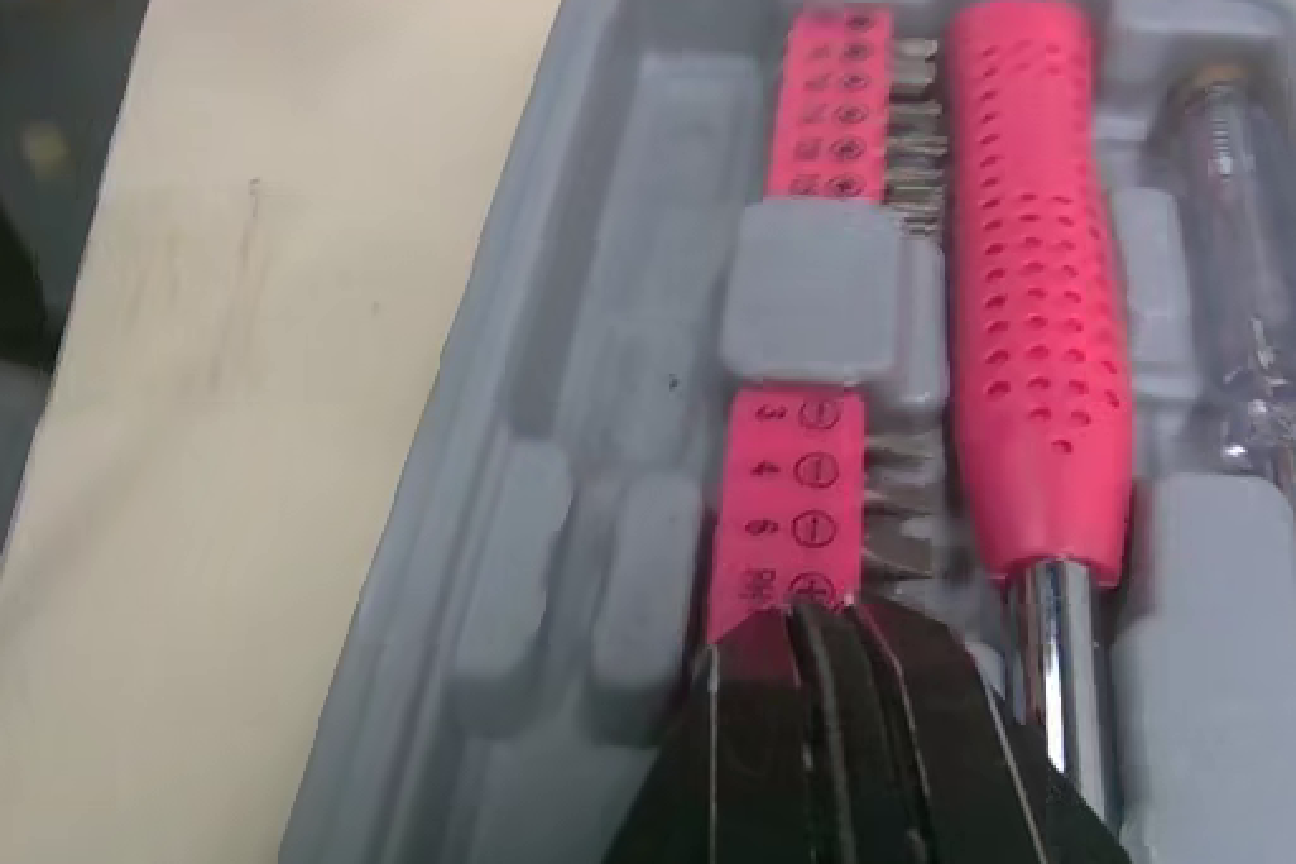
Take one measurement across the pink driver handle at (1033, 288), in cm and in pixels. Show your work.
Actual size ≈ 2.2 cm
Edges: (952, 291), (1121, 285)
Apparent size = sqrt((1121 - 952)^2 + (291 - 285)^2) = 169 px
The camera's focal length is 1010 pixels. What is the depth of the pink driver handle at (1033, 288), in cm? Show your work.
Distance = focal length * actual size / apparent size = 1010 * 2.2 / 169 = 13.1 cm
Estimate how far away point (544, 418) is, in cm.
12.7
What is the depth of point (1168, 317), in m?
0.138
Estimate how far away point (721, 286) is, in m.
0.140
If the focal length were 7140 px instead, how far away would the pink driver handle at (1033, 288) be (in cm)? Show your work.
Distance = focal length * actual size / apparent size = 7140 * 2.2 / 169 = 92.9 cm
